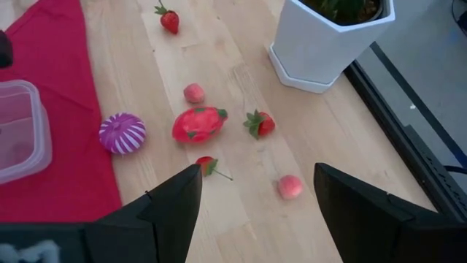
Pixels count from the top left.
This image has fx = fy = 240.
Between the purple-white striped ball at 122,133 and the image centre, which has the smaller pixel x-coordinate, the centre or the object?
the object

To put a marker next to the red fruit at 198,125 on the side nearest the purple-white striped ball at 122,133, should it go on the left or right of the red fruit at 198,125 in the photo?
left

